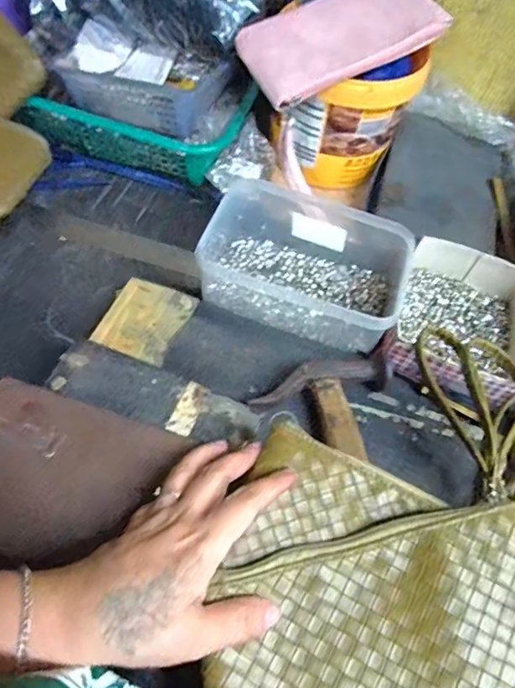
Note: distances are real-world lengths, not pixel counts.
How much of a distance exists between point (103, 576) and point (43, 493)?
0.339ft

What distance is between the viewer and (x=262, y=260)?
0.55m

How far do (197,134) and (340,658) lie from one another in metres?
0.52

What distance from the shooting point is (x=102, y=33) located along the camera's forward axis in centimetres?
56.2

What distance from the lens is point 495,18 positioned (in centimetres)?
59.3

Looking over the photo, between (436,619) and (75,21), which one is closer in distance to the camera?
(436,619)

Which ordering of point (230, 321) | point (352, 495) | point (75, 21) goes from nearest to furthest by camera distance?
1. point (352, 495)
2. point (230, 321)
3. point (75, 21)

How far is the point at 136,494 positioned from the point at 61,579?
0.09 metres

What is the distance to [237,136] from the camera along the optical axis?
1.871ft

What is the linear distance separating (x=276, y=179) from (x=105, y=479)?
420mm

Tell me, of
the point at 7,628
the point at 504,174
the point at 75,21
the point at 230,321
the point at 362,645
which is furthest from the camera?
the point at 504,174

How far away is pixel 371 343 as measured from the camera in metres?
0.49

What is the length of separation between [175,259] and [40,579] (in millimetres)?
357

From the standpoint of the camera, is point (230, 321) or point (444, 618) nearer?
point (444, 618)

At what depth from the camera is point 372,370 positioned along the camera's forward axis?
0.44m

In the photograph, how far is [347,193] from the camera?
0.65m

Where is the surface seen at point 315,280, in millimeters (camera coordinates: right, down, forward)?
(63, -69, 542)

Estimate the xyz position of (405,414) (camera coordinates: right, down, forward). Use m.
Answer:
(0.135, 0.064, 0.456)

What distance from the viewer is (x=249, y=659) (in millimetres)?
272

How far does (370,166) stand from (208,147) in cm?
20.8

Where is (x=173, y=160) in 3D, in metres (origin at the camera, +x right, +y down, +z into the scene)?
(-0.098, -0.216, 0.590)

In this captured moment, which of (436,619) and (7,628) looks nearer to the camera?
(7,628)

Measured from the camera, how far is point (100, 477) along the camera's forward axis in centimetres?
34.8
